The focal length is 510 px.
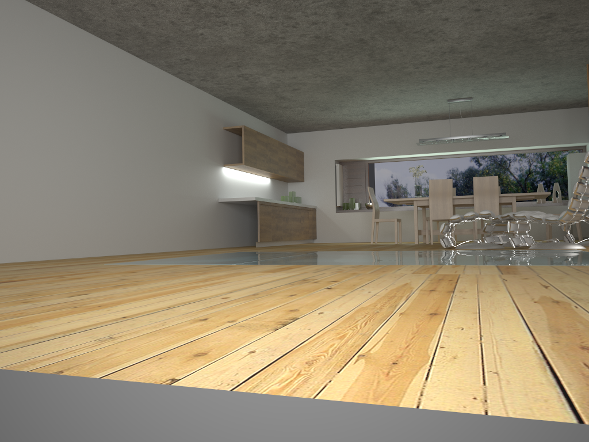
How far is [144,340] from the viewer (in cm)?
102

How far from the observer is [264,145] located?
919 centimetres

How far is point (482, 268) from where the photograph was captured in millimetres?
2784

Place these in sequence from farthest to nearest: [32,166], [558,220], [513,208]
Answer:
[513,208] > [558,220] > [32,166]

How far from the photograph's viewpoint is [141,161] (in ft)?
21.0

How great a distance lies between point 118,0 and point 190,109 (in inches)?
108

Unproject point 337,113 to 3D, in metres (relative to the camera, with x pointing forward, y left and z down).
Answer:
(9.59, -0.82, -1.73)

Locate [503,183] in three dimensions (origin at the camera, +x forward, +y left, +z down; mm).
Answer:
(10274, -4202, -451)

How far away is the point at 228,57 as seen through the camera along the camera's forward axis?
646 centimetres

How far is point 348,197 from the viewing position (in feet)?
37.0

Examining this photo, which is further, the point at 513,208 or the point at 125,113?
the point at 513,208

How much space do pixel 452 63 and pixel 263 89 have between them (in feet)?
9.23

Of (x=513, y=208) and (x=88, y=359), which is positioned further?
(x=513, y=208)

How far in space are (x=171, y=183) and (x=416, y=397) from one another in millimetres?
6631

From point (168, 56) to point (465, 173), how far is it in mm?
6681

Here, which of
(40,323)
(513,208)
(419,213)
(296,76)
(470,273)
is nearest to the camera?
(40,323)

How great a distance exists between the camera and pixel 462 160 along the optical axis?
34.6 ft

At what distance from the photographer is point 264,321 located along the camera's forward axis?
1224mm

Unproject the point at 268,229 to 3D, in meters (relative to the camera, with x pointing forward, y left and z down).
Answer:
(8.56, 0.43, 0.40)

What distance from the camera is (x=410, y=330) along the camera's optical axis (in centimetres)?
108

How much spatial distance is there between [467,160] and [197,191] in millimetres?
5830

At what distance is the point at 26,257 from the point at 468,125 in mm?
8310

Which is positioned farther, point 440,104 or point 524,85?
point 440,104
